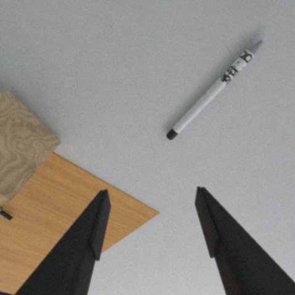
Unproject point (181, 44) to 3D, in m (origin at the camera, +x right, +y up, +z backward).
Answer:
(0.023, 0.071, -0.112)

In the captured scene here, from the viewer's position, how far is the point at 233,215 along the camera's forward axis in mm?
215

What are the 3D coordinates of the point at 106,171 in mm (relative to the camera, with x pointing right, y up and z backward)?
(-43, -25, -179)

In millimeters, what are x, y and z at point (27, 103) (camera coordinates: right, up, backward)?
(-100, 37, -139)

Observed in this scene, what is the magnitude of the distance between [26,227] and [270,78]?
327 mm

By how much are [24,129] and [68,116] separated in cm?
3.3

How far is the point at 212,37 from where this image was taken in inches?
4.29

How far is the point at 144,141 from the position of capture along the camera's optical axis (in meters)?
0.157

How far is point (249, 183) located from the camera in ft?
0.601

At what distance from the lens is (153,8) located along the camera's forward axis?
101 millimetres

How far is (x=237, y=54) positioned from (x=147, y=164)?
0.390ft

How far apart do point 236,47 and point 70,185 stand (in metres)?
0.201

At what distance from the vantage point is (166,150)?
162 millimetres

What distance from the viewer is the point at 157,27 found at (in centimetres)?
10.6

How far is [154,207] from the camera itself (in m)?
0.210

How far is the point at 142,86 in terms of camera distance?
0.128 metres

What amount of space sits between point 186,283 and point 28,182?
33.2cm
